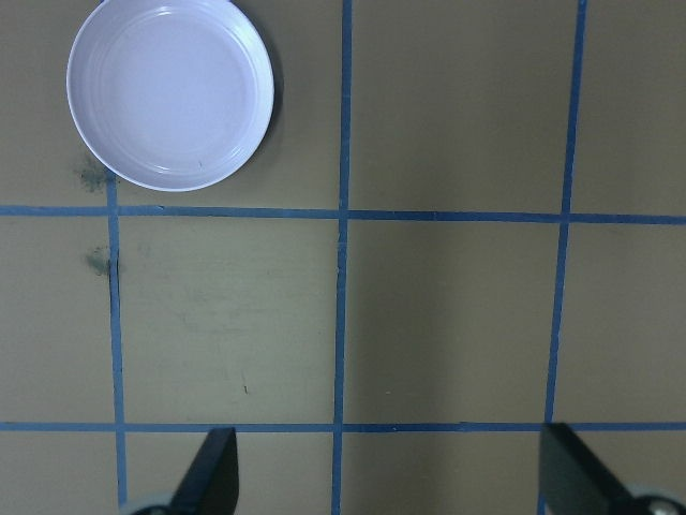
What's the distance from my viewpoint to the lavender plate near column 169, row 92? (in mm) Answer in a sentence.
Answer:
The range from the camera to the lavender plate near column 169, row 92 is 500 mm.
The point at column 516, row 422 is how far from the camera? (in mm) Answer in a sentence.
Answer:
The camera sees the point at column 516, row 422 at a depth of 563 mm.
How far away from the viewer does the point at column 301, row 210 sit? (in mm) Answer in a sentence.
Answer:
The distance from the camera to the point at column 301, row 210 is 523 mm.
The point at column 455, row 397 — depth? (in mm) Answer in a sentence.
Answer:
Measured from the camera, the point at column 455, row 397 is 556 mm away.
